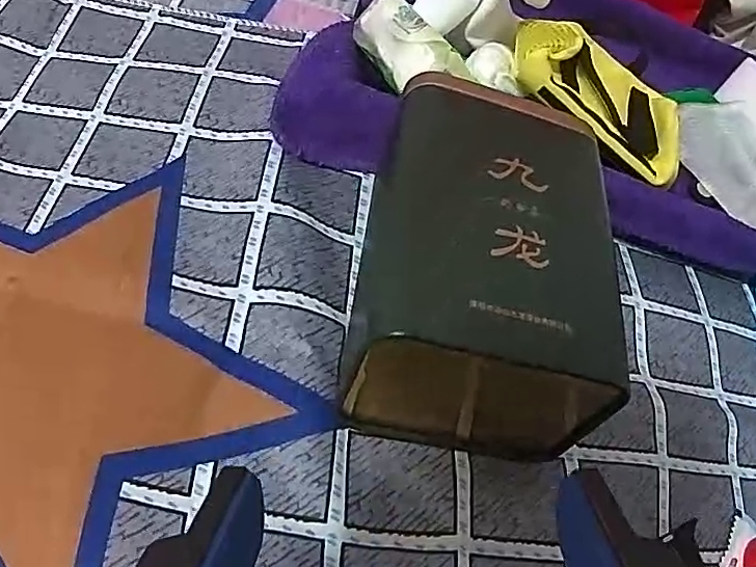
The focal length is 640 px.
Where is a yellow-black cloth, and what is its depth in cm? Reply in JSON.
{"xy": [611, 97], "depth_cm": 31.3}
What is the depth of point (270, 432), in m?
0.20
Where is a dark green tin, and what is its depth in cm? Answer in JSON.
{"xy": [488, 273], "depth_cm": 18.1}
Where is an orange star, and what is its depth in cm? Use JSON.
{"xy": [25, 326], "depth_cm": 19.0}
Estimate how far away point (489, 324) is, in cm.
17.2
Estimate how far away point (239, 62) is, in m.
0.29
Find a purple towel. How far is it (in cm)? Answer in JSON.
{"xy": [336, 105], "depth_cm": 24.8}
